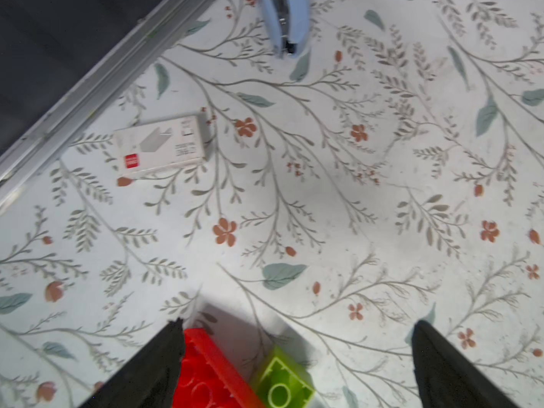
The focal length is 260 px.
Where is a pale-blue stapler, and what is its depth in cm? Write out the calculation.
Position in the image: (286, 3)
Edge pixels: (263, 13), (309, 9)
Size in the image = √((309 - 263)² + (13 - 9)²) = 46 px
True size ≈ 3.4 cm
Depth = focal length × true size / size in the image = 260 × 3.4 / 46 = 19.2 cm
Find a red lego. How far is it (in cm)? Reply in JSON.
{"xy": [214, 395], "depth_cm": 14.6}
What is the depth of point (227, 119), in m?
0.199
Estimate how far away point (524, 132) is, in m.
0.223
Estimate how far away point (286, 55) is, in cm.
21.1
